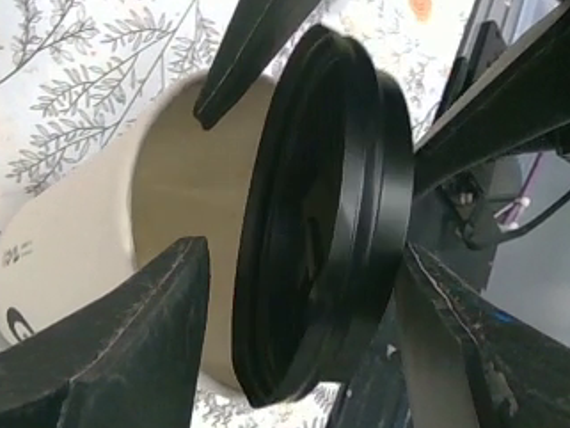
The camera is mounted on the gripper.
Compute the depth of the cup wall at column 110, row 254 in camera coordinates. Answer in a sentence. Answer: The camera sees the cup wall at column 110, row 254 at a depth of 0.169m.
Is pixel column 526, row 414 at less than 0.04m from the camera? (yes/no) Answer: No
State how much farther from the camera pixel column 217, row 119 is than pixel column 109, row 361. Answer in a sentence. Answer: In this image, pixel column 217, row 119 is behind pixel column 109, row 361 by roughly 0.094m.
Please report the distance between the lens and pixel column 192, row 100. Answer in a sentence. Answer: Along the camera's viewing axis, pixel column 192, row 100 is 0.186m out.
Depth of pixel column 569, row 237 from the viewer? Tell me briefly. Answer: Pixel column 569, row 237 appears at a camera distance of 0.748m.
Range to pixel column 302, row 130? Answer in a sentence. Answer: The distance from the camera to pixel column 302, row 130 is 0.157m.
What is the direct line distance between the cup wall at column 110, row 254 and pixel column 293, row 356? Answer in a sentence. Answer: The distance of the cup wall at column 110, row 254 from pixel column 293, row 356 is about 0.052m.
